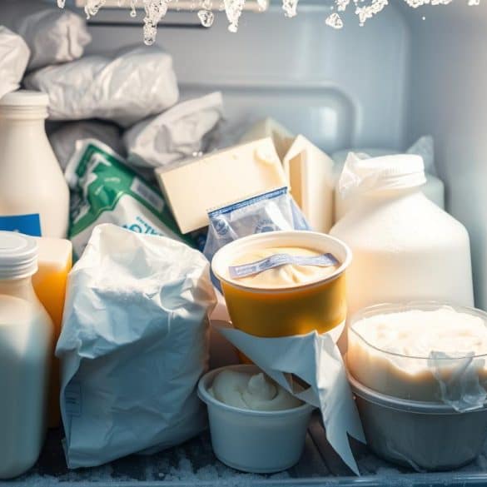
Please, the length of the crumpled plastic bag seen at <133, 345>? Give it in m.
0.192
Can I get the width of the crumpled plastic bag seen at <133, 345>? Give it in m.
0.127
